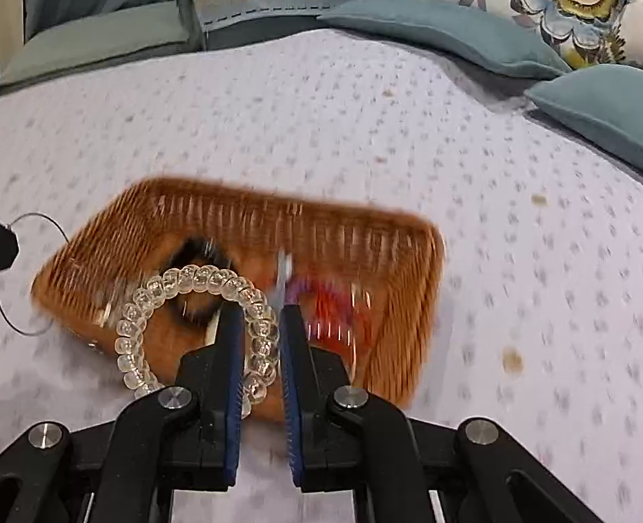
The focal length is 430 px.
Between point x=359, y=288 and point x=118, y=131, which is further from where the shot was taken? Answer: point x=118, y=131
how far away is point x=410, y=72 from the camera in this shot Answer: around 730 millimetres
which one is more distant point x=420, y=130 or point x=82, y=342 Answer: point x=420, y=130
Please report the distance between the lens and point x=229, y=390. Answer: around 84 millimetres
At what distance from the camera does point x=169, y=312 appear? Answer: around 326 millimetres
